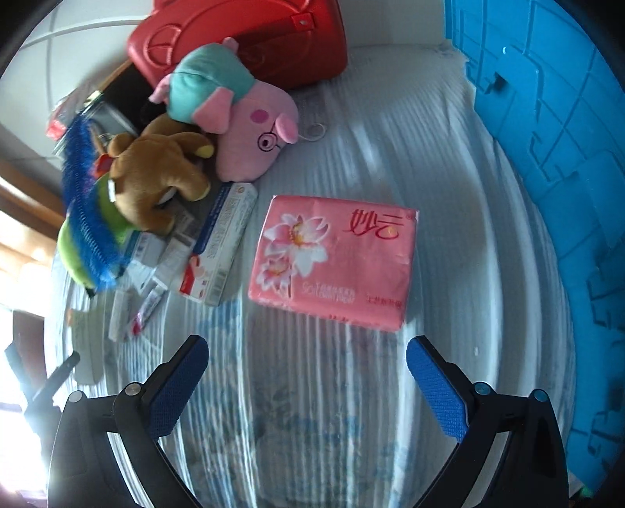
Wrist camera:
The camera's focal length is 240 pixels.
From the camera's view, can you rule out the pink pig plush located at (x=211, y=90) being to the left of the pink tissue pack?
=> no
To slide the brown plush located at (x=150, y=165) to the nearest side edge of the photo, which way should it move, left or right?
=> left
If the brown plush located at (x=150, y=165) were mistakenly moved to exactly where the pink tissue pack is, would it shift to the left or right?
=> right
